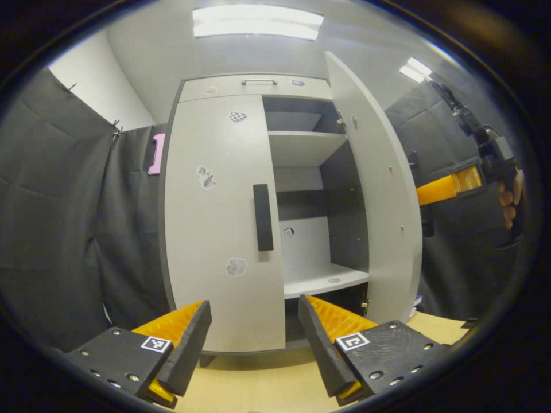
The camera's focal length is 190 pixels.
Of the two, the point at x=349, y=159 and the point at x=241, y=153, the one nearest the camera is the point at x=241, y=153.
The distance from the camera to the point at x=154, y=98 minus the distance to the point at x=247, y=281 comes out to 912 millimetres.
Weighing the point at x=245, y=89 against the point at x=195, y=167 for camera distance, the nearer is the point at x=195, y=167.
The point at x=246, y=128 is at a depth of 346 millimetres.
A straight line from the point at x=154, y=98 to the point at x=349, y=159 would be 1863 millimetres long.
A straight line from the point at x=247, y=281 to the point at x=246, y=128 would be 339 millimetres long.
The real-world distance between the point at x=241, y=153 and the point at x=195, y=167 is approximately 94 millimetres.
